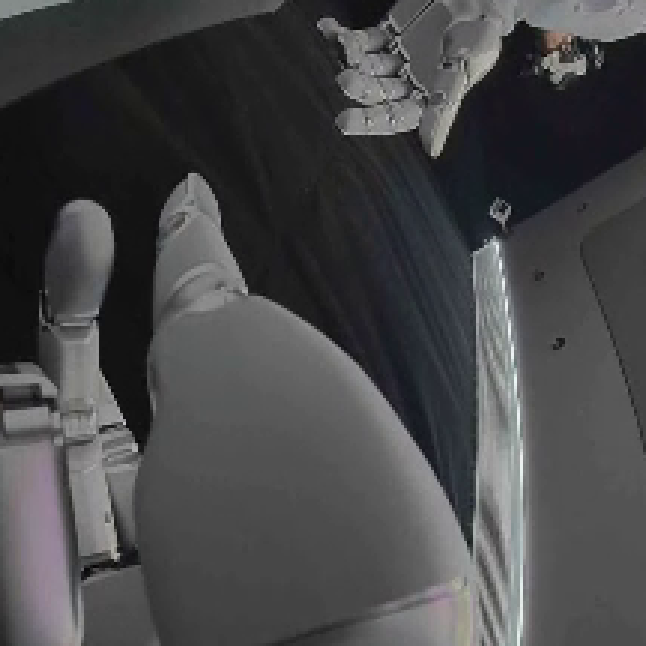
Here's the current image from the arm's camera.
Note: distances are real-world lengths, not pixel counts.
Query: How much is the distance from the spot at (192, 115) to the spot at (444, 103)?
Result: 0.696 metres.
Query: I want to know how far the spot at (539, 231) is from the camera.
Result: 2.928 metres.
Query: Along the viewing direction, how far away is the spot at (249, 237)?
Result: 0.896 metres.
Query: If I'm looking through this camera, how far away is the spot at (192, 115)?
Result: 0.823 metres.
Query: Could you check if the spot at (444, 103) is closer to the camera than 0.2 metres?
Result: No.
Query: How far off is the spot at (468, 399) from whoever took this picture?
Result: 2.112 metres.
